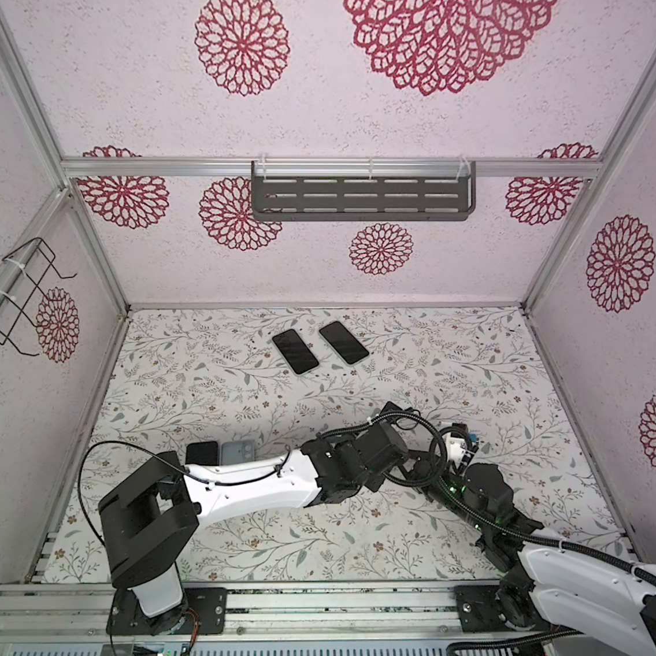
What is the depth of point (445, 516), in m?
0.872
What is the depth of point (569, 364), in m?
1.128
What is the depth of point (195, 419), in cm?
100.7
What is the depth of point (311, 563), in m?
0.813
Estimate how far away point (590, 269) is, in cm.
103.9
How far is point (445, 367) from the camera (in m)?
1.104
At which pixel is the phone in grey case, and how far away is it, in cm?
(299, 356), 111.9 cm
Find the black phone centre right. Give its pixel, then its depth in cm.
(343, 341), 114.6 cm
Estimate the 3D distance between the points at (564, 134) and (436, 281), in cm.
44.7
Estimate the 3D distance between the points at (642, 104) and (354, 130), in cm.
55.7
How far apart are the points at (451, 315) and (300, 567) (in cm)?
77.9
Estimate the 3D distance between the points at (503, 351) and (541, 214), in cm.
35.5
